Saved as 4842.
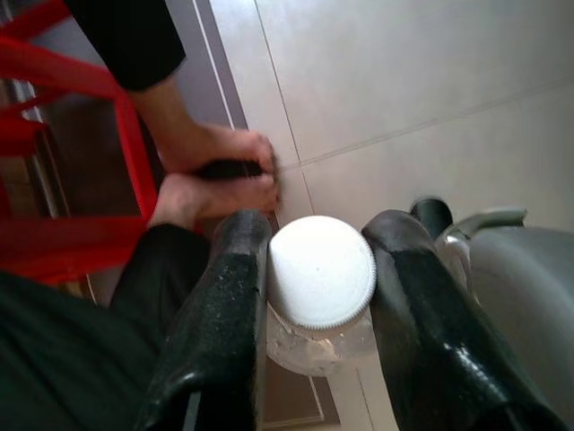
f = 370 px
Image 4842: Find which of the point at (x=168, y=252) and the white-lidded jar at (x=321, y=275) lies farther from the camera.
The point at (x=168, y=252)

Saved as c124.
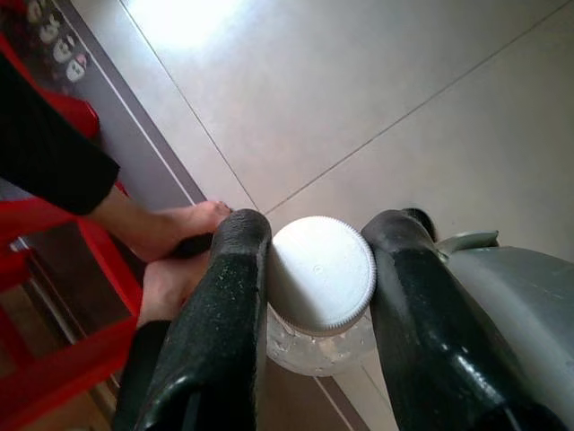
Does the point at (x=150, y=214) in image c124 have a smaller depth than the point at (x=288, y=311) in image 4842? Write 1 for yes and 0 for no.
0

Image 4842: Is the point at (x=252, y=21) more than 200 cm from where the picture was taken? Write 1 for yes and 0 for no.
0

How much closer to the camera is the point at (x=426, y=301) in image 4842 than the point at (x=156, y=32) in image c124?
63 cm

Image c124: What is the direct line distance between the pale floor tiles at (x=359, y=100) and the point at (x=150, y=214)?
Roughly 42 cm

